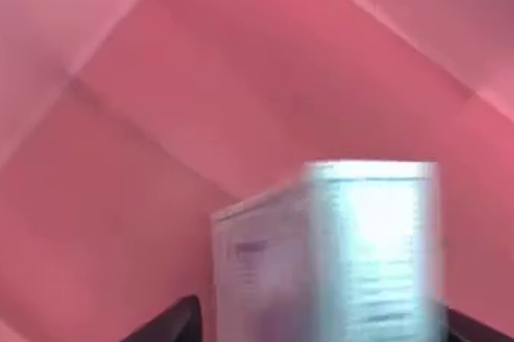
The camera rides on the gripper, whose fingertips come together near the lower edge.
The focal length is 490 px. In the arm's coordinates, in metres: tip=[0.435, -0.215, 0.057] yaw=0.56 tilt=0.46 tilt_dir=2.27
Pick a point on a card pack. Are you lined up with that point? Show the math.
Card pack: pixel (334, 326)
Where the gripper would land: (313, 326)
Gap right in the image ≈ 0.002 m
Gap up in the image ≈ 0.002 m
Image right, in the arm's axes = (cos(yaw), sin(yaw)) = (cos(0.56), sin(0.56)) = (0.847, 0.531)
Image up, in the arm's axes = (-sin(yaw), cos(yaw)) = (-0.531, 0.847)
Move = gap right * image right + gap up * image up = 0.002 * (0.847, 0.531) + 0.002 * (-0.531, 0.847) = (0.001, 0.003) m
Goal = tip + move = (0.435, -0.215) + (0.001, 0.003) = (0.436, -0.212) m
Length of the move = sqrt(0.001^2 + 0.003^2) = 0.003 m
Lined up (within 0.02 m)? 0.003 < 0.02, so yes
